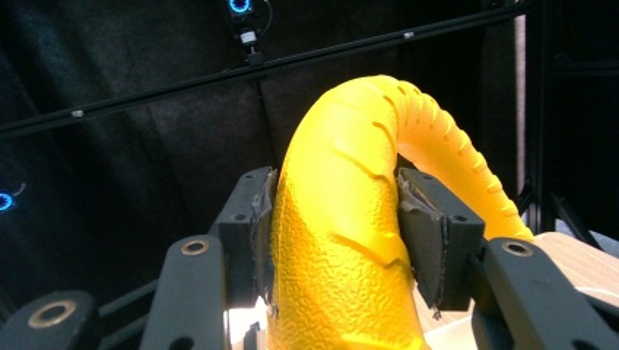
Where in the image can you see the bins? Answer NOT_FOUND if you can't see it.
NOT_FOUND
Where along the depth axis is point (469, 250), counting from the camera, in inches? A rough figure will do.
3 inches
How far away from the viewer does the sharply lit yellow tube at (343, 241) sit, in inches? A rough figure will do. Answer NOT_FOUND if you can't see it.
3 inches
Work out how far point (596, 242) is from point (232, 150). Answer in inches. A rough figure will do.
54 inches
